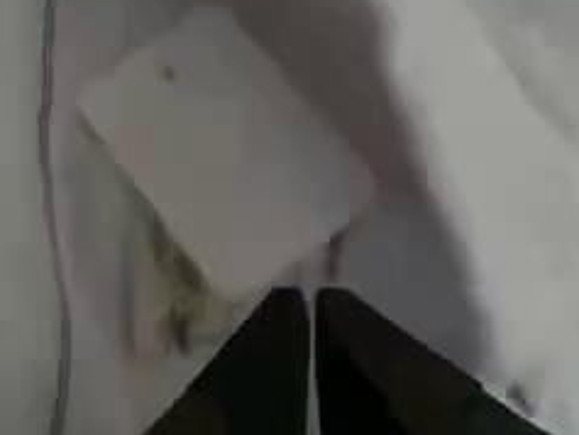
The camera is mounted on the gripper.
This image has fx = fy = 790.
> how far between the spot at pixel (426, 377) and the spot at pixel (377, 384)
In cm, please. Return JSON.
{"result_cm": 0.5}
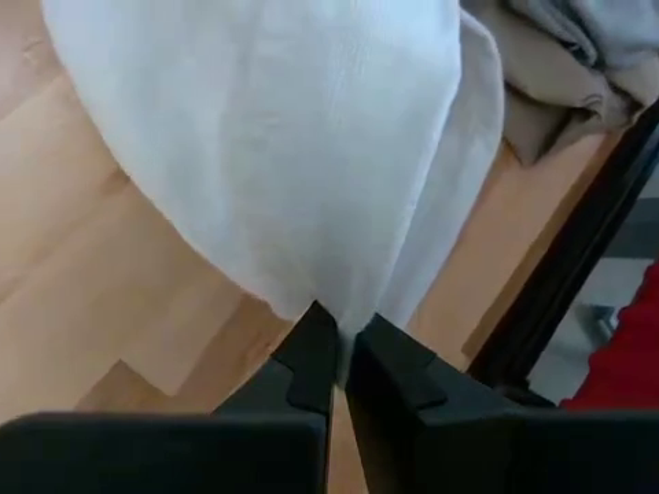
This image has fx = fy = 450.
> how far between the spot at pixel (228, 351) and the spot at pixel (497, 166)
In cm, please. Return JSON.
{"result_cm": 18.9}
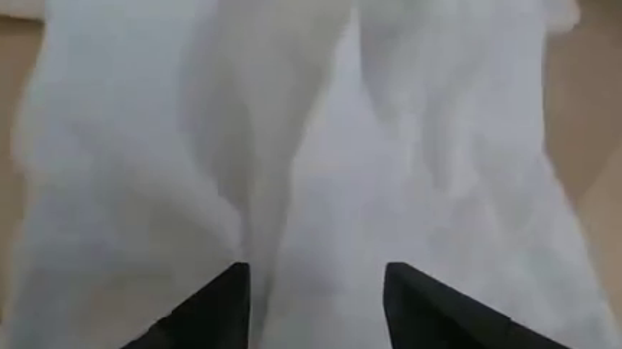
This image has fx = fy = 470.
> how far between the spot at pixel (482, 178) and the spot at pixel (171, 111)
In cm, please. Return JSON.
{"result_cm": 13.1}
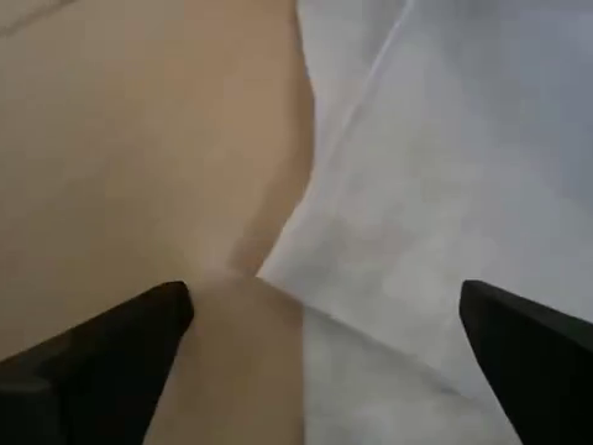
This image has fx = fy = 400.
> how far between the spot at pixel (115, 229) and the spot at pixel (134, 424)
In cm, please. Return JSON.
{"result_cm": 4.7}
